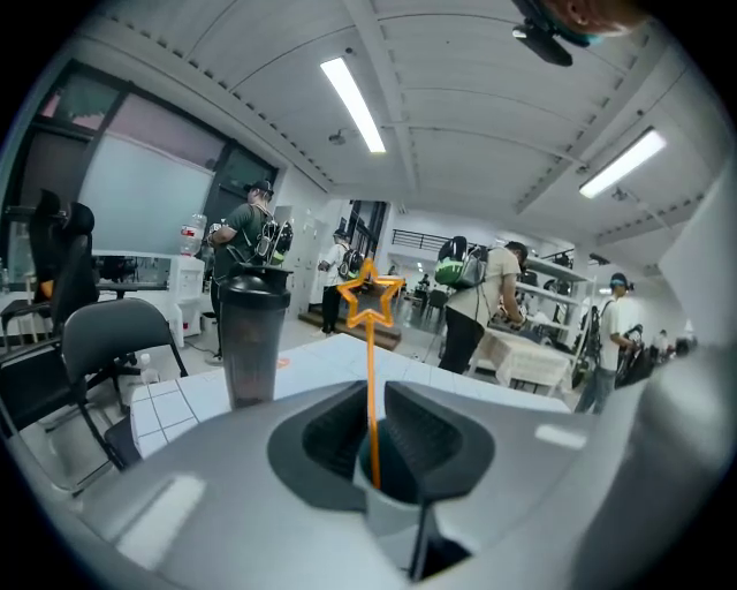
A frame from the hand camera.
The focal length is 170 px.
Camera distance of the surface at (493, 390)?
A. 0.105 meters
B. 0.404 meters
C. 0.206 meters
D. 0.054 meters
B
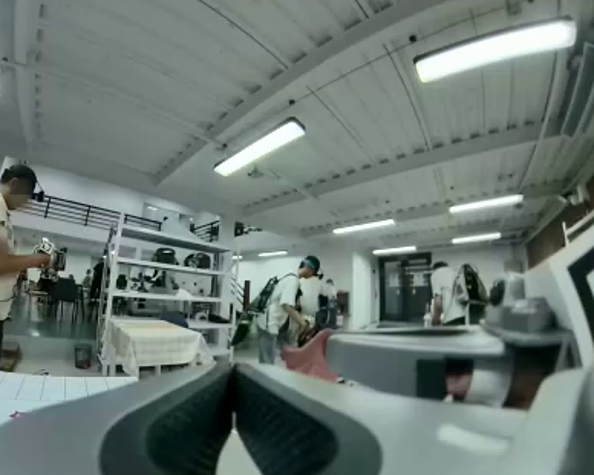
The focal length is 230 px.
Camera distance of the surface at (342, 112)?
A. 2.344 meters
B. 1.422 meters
A
